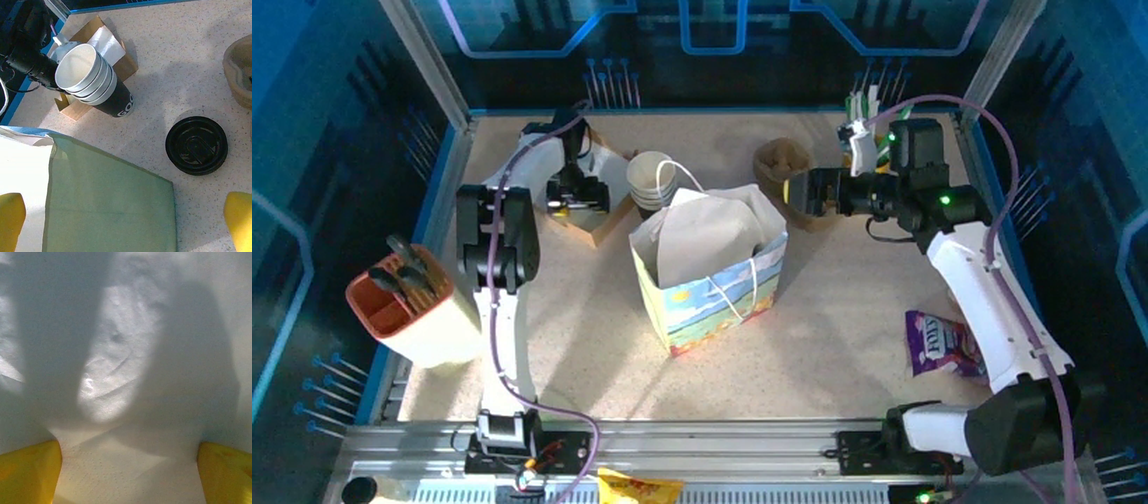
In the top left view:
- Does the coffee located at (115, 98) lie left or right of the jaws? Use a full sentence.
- The side of the gripper that the coffee located at (115, 98) is on is the left.
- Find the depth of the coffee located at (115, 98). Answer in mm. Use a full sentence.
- The coffee located at (115, 98) lies at roughly 394 millimeters from the camera.
